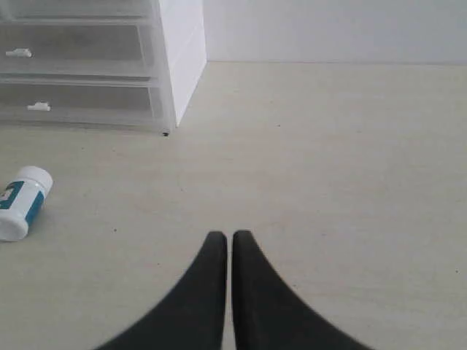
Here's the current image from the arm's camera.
[request] What's the straight-line gap from fingertip to the bottle at (22, 200)?
[reply] about 292 mm
